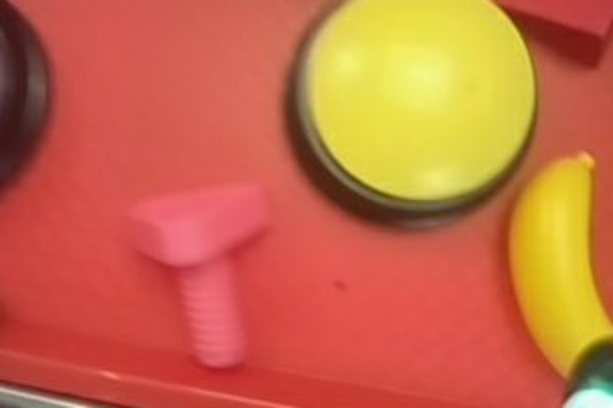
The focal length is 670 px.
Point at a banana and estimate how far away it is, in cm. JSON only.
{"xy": [557, 293], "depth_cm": 22.4}
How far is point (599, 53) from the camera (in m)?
0.229
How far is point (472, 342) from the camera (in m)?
0.239
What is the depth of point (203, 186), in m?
0.239
